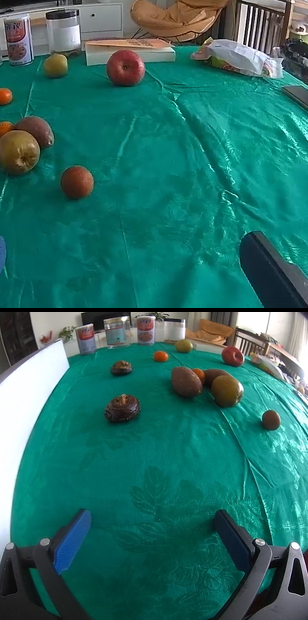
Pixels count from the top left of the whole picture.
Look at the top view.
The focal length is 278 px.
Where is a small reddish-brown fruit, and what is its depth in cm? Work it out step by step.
Position in the image: (77, 182)
Edges: (69, 167), (84, 197)
Size in the image = √((84 − 69)² + (197 − 167)²) = 34 px
Actual size ≈ 3.2 cm
Distance = focal length × actual size ÷ size in the image = 278 × 3.2 ÷ 34 = 26.2 cm
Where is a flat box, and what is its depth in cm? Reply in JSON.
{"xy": [162, 56], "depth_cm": 61.0}
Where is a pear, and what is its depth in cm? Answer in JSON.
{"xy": [18, 152], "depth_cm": 27.9}
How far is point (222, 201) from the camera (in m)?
0.265
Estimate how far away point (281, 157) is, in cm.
32.2
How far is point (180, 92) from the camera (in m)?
0.476
